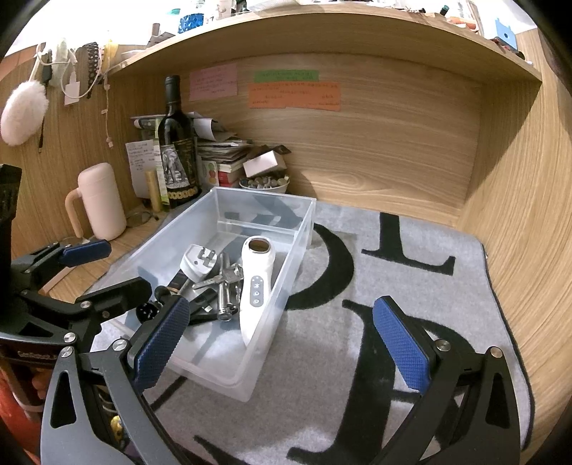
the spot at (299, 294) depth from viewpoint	0.26 m
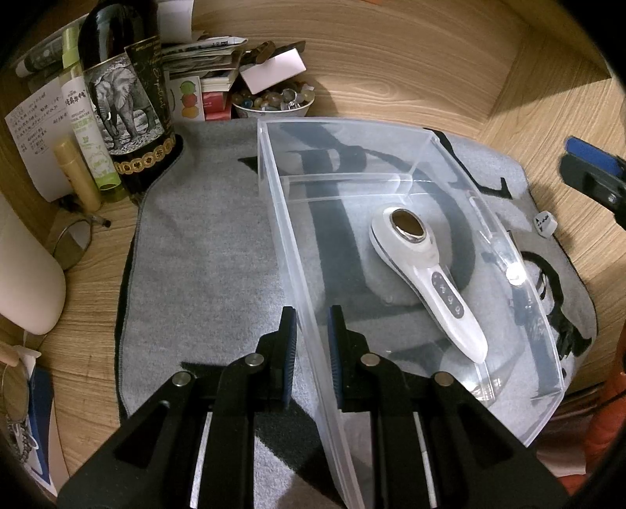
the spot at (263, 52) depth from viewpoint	0.19 m
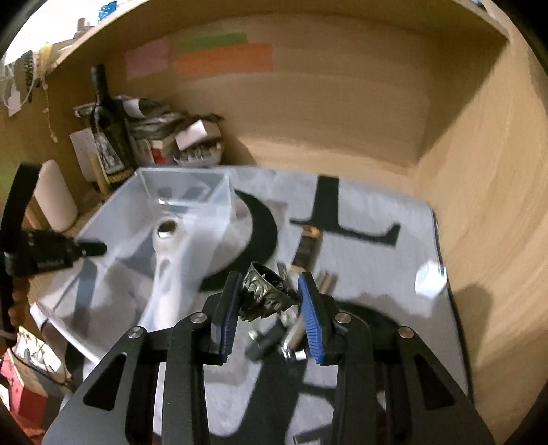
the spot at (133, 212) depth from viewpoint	0.29 m
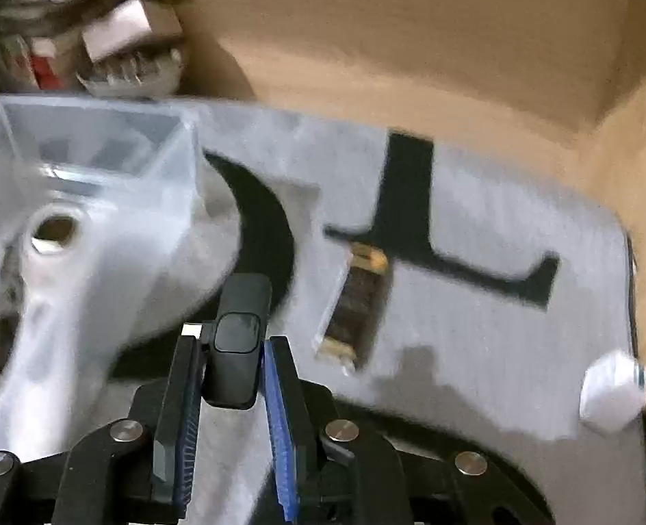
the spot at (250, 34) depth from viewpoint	0.37 m
